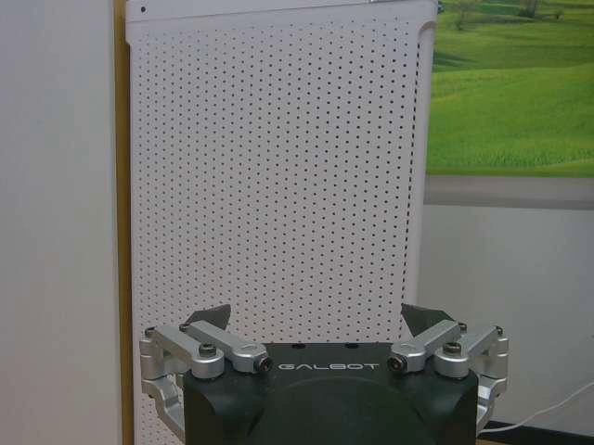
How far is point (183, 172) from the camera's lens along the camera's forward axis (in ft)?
2.185

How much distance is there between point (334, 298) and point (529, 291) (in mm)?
688

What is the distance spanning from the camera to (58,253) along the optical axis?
0.733 metres

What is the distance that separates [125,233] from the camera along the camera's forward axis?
71.8 cm

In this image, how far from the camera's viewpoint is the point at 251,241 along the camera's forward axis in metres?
0.649

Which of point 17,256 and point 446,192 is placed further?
point 446,192

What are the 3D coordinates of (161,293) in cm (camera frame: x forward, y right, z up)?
(70.3, -26.0, -12.6)

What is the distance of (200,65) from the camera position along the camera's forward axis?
25.11 inches

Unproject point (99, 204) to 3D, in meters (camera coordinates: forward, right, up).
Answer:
(0.703, -0.381, 0.046)

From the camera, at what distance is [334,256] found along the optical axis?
0.619 m

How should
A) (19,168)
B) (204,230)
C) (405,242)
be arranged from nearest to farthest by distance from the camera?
(405,242)
(204,230)
(19,168)

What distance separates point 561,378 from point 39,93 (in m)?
1.434

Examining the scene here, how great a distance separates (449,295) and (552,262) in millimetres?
280

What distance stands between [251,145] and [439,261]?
2.237 ft

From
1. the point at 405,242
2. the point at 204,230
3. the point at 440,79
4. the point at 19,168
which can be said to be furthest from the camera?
the point at 440,79

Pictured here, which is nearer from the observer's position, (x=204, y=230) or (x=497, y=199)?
(x=204, y=230)

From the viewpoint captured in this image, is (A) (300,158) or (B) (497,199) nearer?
(A) (300,158)

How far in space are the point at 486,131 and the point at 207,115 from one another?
75.6cm

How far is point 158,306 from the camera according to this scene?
708 millimetres

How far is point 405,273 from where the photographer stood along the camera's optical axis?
603mm

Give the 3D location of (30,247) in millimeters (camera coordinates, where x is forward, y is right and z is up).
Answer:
(745, -548, -39)

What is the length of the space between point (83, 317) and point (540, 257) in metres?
1.127

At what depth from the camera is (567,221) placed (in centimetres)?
96.1
